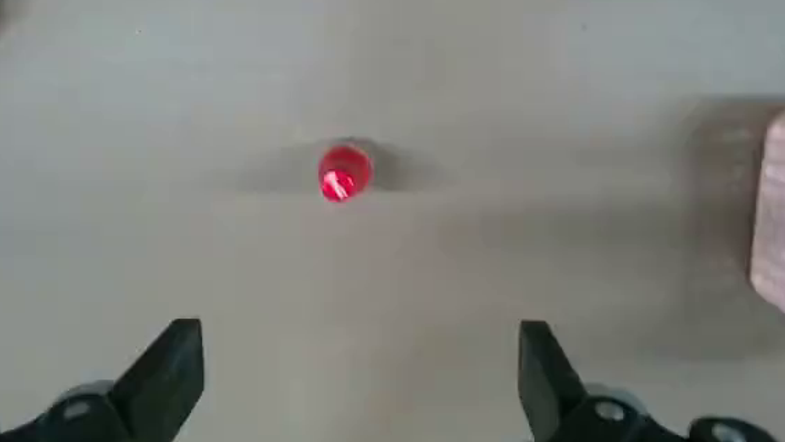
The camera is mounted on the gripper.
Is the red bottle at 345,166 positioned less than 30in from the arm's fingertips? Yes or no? yes
